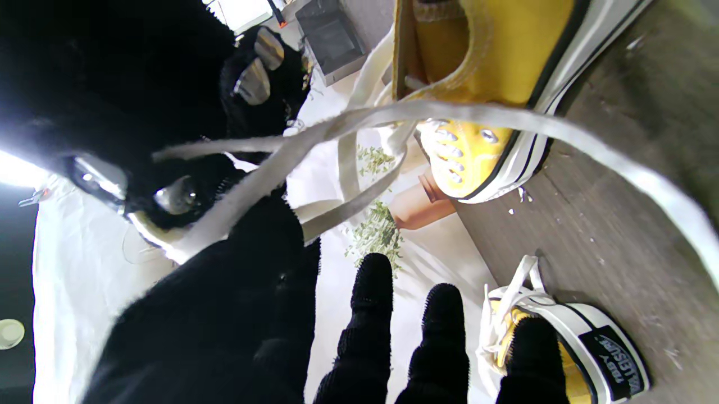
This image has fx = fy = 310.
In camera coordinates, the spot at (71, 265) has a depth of 76.6cm.
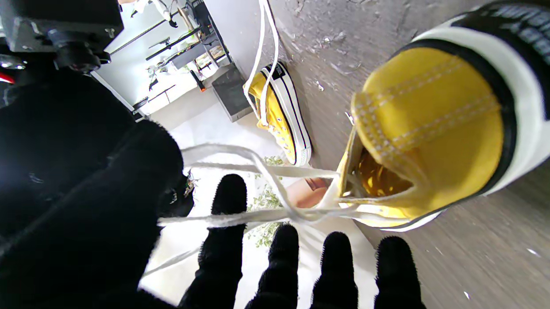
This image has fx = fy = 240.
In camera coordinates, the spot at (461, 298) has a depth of 21.8cm.
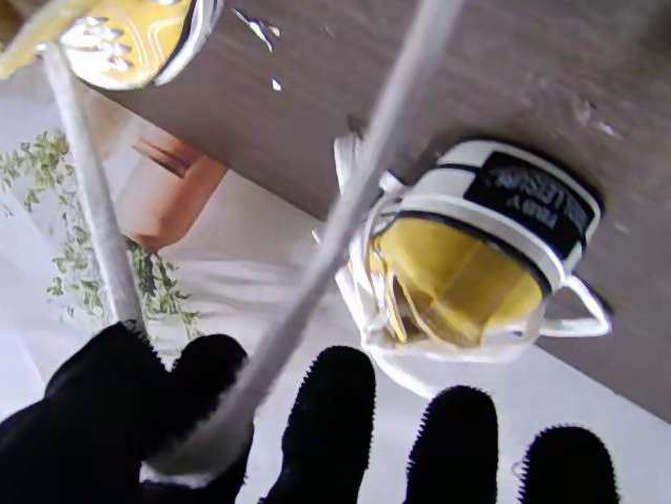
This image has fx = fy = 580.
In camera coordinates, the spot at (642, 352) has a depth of 35.8cm.
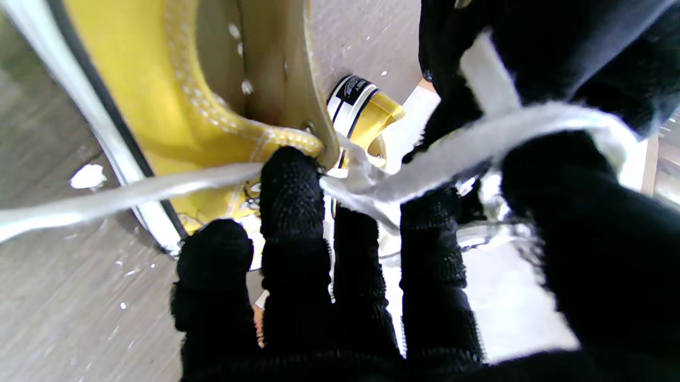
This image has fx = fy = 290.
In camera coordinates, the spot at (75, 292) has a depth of 13.9cm.
